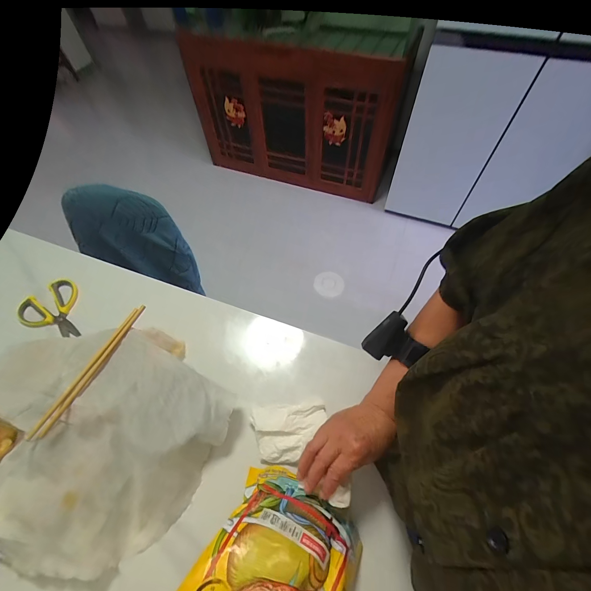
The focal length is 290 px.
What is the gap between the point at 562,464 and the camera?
0.15 metres

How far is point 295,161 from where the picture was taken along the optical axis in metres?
1.61

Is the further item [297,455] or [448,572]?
[297,455]

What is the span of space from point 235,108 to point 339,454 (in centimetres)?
171.7

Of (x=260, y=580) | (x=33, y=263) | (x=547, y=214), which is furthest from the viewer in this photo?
(x=33, y=263)

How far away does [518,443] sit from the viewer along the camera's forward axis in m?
0.17

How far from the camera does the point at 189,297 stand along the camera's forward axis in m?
0.62

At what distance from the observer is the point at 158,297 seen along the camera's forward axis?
0.62 m

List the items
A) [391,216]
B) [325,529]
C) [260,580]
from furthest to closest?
[391,216], [325,529], [260,580]

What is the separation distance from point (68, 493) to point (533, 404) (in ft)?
1.85

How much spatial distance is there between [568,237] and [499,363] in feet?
0.35

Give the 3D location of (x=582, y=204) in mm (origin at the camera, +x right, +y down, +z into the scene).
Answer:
(203, -64, 205)

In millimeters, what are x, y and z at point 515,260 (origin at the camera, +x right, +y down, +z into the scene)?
(191, -31, 252)

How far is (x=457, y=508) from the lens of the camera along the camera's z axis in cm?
19.8

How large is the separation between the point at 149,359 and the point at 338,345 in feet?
1.09

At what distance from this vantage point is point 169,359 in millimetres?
483

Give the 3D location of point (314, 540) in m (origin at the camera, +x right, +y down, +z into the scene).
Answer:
(0.023, 0.292, 0.346)

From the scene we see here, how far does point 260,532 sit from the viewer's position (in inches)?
13.66

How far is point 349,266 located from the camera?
198.9cm

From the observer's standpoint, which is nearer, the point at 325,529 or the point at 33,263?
the point at 325,529

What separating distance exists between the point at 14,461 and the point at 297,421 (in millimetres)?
439

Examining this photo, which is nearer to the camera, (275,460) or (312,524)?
(312,524)

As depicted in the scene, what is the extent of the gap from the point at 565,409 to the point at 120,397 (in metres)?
0.53
